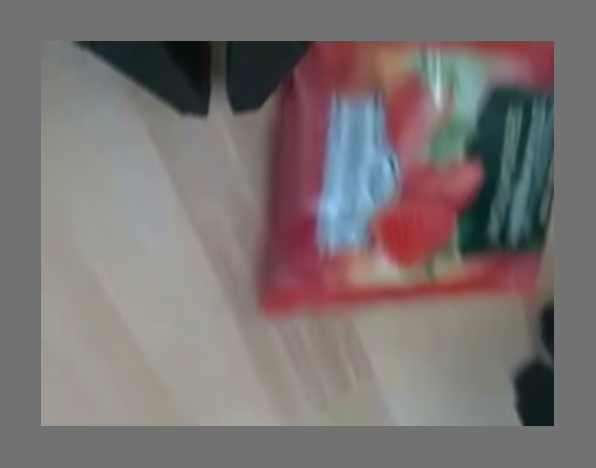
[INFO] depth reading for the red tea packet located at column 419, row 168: 113 mm.
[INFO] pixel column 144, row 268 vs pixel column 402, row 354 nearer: Pixel column 144, row 268.
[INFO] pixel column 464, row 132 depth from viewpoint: 114 mm.
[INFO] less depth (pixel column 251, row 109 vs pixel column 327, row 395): Pixel column 251, row 109.
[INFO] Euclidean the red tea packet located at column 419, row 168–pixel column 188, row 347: 58 mm.
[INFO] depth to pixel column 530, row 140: 119 mm.
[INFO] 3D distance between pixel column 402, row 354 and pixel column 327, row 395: 20 mm.
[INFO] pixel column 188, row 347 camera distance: 112 mm.
